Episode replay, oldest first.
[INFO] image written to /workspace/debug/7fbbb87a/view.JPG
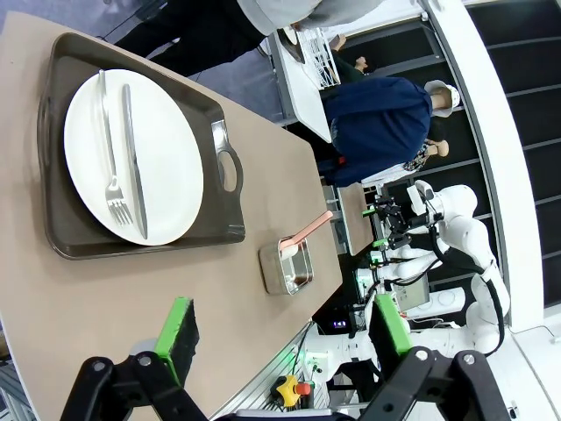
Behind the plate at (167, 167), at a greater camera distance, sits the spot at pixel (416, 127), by 136 centimetres.
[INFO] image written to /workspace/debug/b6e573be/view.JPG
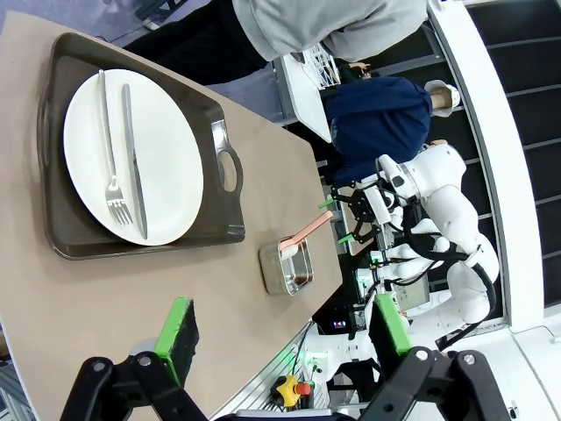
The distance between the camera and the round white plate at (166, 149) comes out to 47 centimetres.
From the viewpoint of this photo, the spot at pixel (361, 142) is 192 centimetres away.
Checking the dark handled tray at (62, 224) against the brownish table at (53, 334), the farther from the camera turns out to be the dark handled tray.
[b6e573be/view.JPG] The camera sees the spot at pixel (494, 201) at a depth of 360 centimetres.
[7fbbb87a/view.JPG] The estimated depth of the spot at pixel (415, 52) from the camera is 382 centimetres.
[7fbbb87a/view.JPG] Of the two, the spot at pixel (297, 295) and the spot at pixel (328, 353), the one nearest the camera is the spot at pixel (297, 295).
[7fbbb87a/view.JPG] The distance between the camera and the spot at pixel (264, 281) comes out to 68 centimetres.
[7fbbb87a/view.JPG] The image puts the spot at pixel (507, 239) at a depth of 348 centimetres.
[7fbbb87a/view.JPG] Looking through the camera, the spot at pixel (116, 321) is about 33 centimetres away.
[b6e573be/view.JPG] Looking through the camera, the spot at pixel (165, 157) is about 46 centimetres away.
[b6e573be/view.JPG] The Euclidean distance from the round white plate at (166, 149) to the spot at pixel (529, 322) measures 500 centimetres.
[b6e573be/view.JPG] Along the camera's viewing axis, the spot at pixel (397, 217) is 68 centimetres out.
